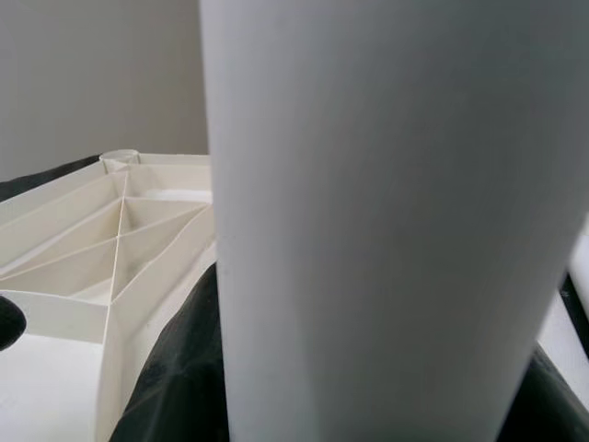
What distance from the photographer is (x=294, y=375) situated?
62mm

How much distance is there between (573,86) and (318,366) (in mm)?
54

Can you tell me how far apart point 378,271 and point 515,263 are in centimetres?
2.1

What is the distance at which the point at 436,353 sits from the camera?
0.198ft

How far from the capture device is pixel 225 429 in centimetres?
6.3

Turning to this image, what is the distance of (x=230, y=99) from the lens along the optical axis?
0.180ft

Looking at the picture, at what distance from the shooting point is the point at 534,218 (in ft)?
0.175

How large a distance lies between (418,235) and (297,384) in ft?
0.106

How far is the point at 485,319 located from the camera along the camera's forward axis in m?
0.059

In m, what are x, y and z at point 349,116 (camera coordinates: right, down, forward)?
(0.007, -0.013, 0.048)

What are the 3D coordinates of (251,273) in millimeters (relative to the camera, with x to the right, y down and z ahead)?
(-7, 9, 60)

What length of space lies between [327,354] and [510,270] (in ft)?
0.102

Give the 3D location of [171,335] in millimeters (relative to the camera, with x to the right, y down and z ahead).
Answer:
(-22, 21, 67)

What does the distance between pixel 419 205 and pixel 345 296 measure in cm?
1.7

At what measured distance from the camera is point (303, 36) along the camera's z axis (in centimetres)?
4.7

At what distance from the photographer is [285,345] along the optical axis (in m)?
0.061

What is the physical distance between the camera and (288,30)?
0.155 feet

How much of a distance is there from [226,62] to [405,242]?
0.120 ft
